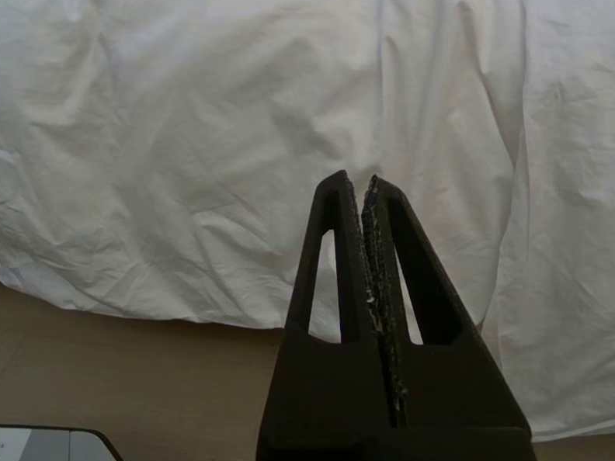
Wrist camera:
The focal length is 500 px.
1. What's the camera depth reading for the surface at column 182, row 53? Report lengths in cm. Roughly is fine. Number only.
45
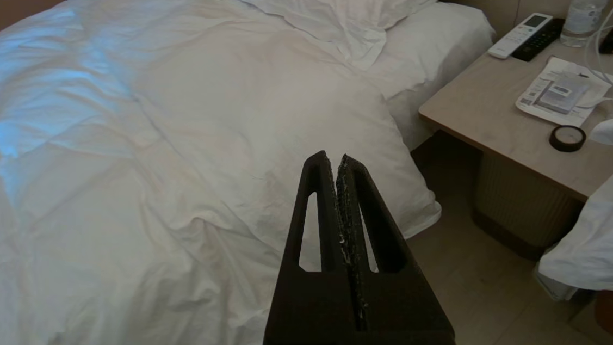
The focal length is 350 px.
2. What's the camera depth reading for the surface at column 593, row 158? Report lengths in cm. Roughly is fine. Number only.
63
